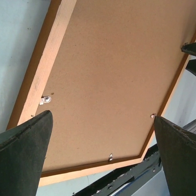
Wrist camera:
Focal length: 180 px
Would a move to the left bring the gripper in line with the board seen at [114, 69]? Nope.
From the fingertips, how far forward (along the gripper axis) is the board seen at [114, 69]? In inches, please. Along the gripper's pointing direction, the board seen at [114, 69] lies ahead of the fingertips by 4.5 inches.
